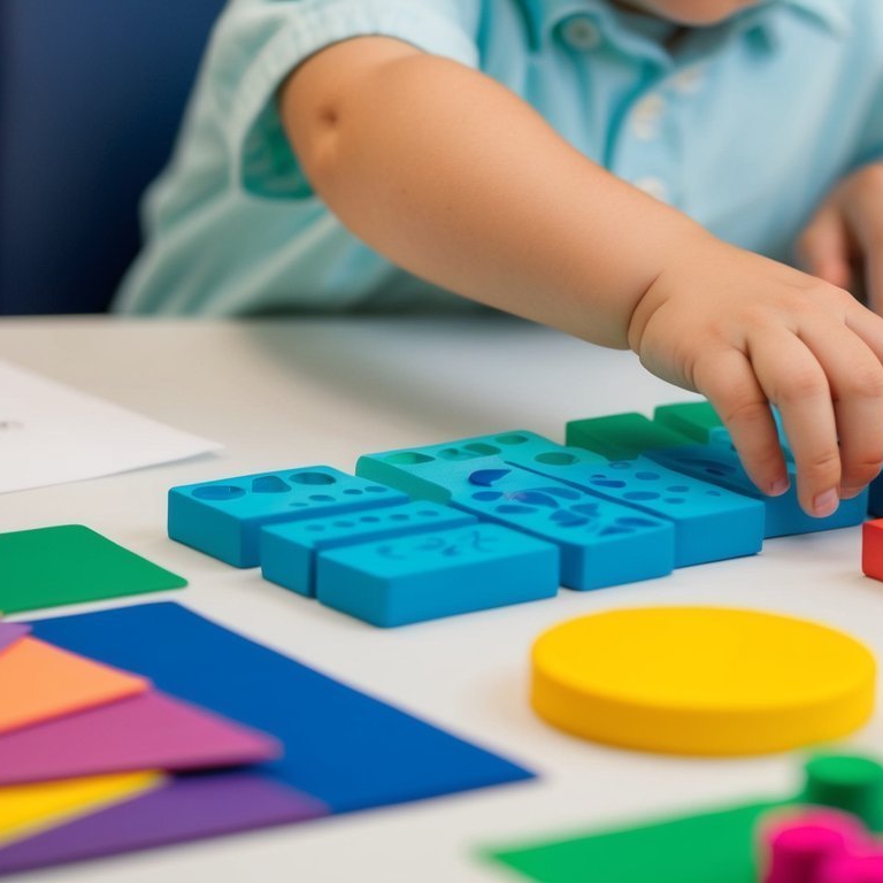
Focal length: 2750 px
The estimated distance from the blue foam square seen at (x=436, y=574) to the yellow foam disc seen at (x=700, y=681) is 96 mm.
The physical length of the yellow foam disc seen at (x=700, y=681) comes to roughly 84 mm.
The estimate for the length of the blue foam square seen at (x=436, y=574) is 65 mm.
Relative to the camera, the yellow foam disc seen at (x=700, y=681) sits at a depth of 687 mm.
